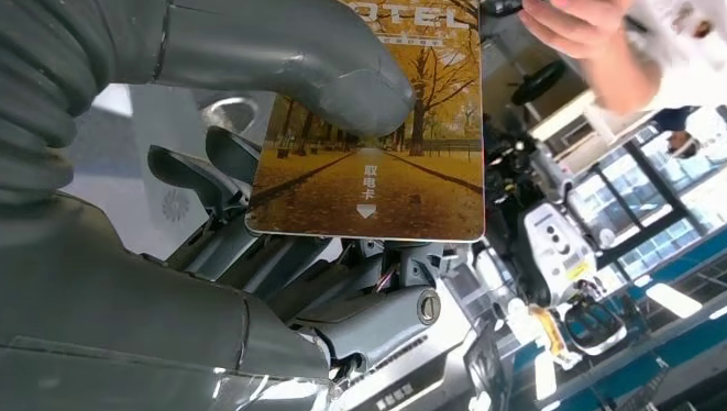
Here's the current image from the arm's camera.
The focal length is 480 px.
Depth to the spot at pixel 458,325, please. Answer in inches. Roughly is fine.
It's 305 inches away.
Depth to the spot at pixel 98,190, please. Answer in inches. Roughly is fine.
It's 82 inches away.
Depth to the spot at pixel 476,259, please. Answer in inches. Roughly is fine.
It's 77 inches away.
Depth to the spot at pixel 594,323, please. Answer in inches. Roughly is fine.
It's 78 inches away.
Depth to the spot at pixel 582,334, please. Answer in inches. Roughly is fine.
It's 78 inches away.
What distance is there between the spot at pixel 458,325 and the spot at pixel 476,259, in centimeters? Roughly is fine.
They're about 617 centimeters apart.
